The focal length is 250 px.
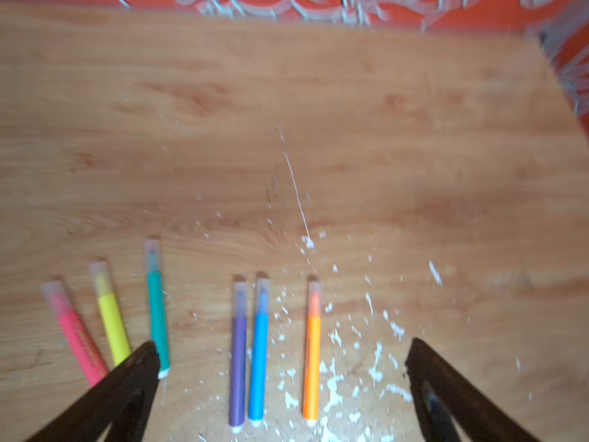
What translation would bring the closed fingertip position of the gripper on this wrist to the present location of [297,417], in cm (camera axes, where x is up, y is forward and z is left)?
(-14.7, 17.6, -0.9)

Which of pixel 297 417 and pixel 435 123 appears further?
pixel 435 123

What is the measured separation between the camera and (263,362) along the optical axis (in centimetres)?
26.9

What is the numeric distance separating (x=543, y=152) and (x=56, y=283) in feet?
2.381

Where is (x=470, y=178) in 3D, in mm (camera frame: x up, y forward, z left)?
(63, 403, -272)

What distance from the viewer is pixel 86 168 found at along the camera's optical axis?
29.1cm

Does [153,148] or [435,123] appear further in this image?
[435,123]

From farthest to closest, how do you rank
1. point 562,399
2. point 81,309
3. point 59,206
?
point 562,399
point 59,206
point 81,309

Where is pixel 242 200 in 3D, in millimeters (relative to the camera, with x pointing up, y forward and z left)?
(25, 320, 69)

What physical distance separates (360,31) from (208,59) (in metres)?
0.280

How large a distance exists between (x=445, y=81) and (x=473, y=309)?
35.9 centimetres

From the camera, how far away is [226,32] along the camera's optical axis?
389 mm

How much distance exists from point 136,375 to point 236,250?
22.6 centimetres

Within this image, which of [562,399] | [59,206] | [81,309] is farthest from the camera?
[562,399]

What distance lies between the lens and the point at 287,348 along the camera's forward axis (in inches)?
11.28

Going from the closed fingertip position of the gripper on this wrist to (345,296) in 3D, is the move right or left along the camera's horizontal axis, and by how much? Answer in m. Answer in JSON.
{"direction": "right", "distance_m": 0.069}

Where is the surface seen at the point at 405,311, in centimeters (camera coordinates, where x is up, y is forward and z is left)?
(-10.5, 32.5, -13.8)

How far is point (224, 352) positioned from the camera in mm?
272

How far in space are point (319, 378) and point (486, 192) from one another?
0.357 meters

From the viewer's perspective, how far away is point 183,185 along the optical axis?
1.016 ft

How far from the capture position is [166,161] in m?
0.314

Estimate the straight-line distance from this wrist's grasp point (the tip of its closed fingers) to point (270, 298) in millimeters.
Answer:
205

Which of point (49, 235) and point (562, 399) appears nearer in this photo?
point (49, 235)

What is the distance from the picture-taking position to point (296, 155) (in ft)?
1.160

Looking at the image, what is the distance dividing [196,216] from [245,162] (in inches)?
3.73

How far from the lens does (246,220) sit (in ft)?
1.033

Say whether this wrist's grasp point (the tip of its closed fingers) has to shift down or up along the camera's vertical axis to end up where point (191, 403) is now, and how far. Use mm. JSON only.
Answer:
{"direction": "down", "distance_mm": 127}
